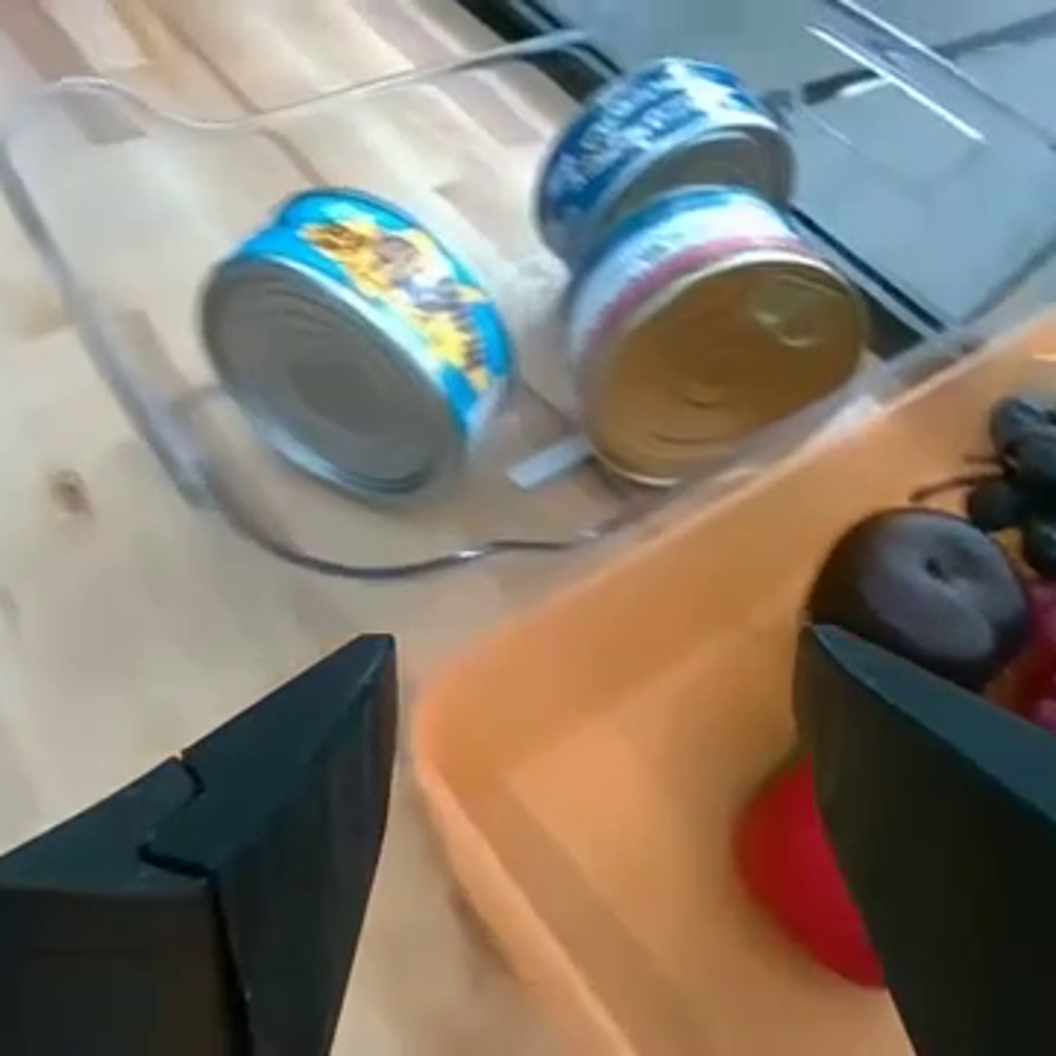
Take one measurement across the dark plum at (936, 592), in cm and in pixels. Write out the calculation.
Actual span ≈ 5.1 cm
Endpoints: (833, 549), (1028, 630)
Span in pixels = sqrt((1028 - 833)^2 + (630 - 549)^2) = 211 px
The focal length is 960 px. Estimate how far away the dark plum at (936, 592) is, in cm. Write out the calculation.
Distance = focal length * actual span / span in pixels = 960 * 5.1 / 211 = 23.2 cm
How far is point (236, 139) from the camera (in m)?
0.399
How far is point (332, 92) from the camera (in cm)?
42.7
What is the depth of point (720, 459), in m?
0.301
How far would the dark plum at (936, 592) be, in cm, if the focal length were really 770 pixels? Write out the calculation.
Distance = focal length * actual span / span in pixels = 770 * 5.1 / 211 = 18.6 cm
